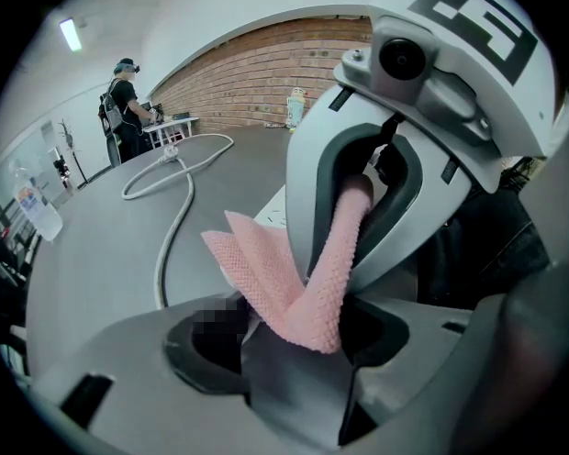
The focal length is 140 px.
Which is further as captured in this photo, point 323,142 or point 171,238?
point 171,238

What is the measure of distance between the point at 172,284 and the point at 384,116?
0.212m

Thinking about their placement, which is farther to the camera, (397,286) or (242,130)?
(242,130)

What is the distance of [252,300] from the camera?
9.2 cm

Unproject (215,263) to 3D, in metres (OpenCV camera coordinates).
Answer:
(-0.068, 0.036, 0.127)

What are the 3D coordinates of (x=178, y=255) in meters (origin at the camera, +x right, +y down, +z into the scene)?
(-0.114, 0.031, 0.127)

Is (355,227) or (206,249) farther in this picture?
(206,249)

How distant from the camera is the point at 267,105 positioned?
30.88 inches

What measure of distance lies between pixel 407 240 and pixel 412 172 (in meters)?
0.040

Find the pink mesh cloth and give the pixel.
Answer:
[293, 274]

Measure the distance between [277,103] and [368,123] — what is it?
1.039m

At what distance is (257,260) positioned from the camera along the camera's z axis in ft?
0.322

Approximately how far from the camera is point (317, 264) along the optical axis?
0.250 ft

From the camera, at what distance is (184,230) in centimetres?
15.0

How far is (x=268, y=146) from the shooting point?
0.392 meters

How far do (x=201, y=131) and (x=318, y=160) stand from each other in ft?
6.764

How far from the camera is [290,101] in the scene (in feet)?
1.856

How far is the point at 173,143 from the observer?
410 mm
